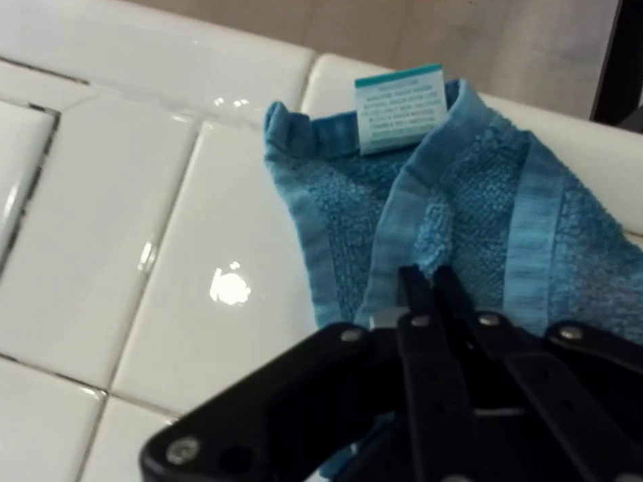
[request] Hooking the blue cloth at x=473, y=188 and towing it rightward across the picture would take it which way, away from the centre or toward the centre? Format: JSON
[reply] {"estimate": "away from the centre"}
[request] Swinging the camera to the left, is the blue cloth at x=473, y=188 lost from view later or earlier than the middle of the current shot? Format: JSON
[reply] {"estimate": "earlier"}
